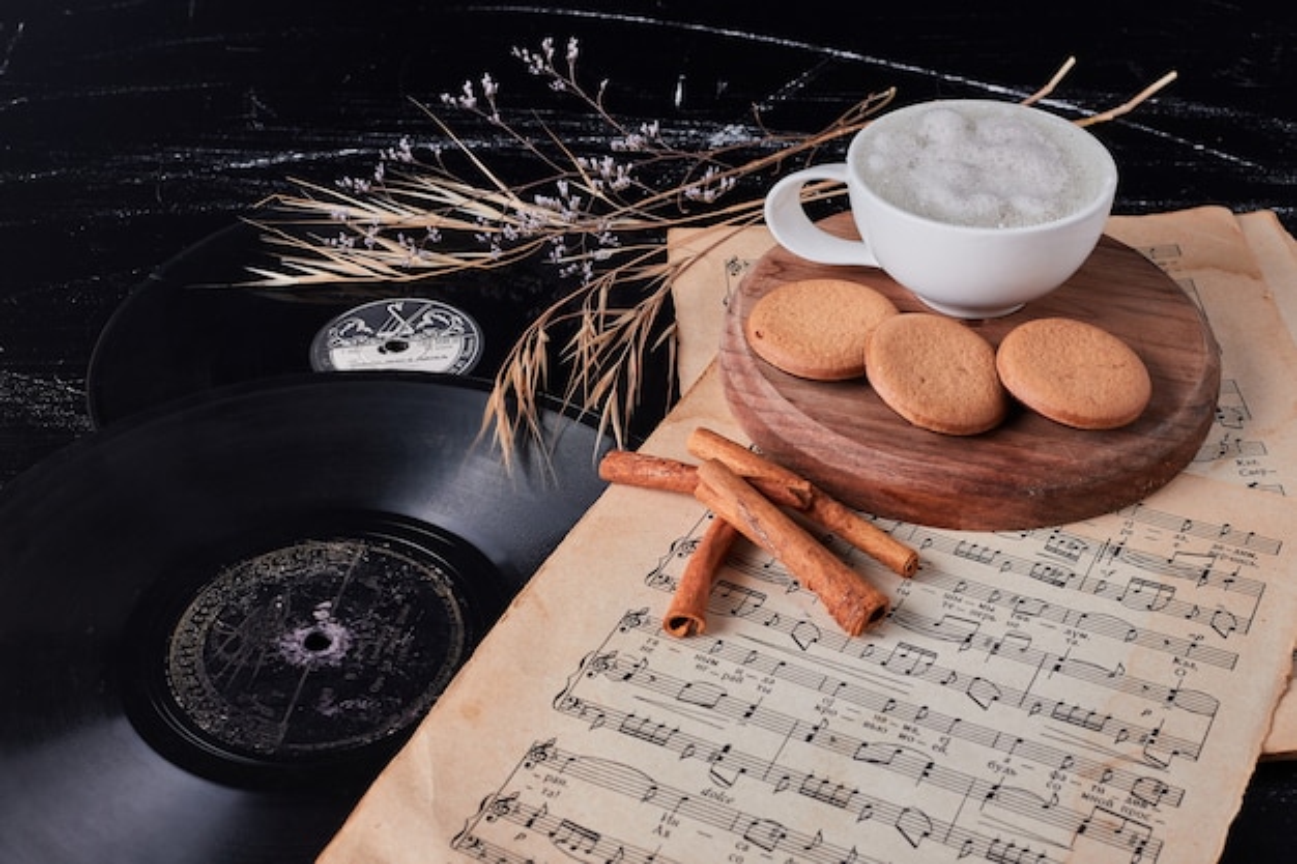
Query: please estimate depth for the white ceramic cup at 952,233
Measure in centimeters.
Result: ~88.9 centimetres.
Query: In the actual world, the dried flower sprig at 554,226 is how far from the golden brown cookie at 817,328 in centimeters?
Result: ~18.2 centimetres.
Query: How far back from the lens is the golden brown cookie at 817,328 in centimeters?
Result: ~92.9 centimetres.
Query: What is the depth value of the dried flower sprig at 554,226 in centimeters?
Result: ~106.6 centimetres.
